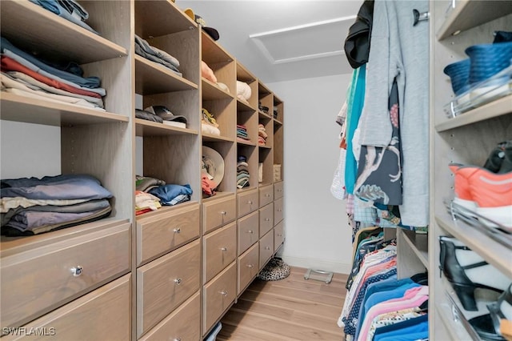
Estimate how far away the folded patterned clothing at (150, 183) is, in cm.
120.1
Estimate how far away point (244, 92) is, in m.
2.008
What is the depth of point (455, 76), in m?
0.596
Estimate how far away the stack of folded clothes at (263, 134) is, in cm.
246.7
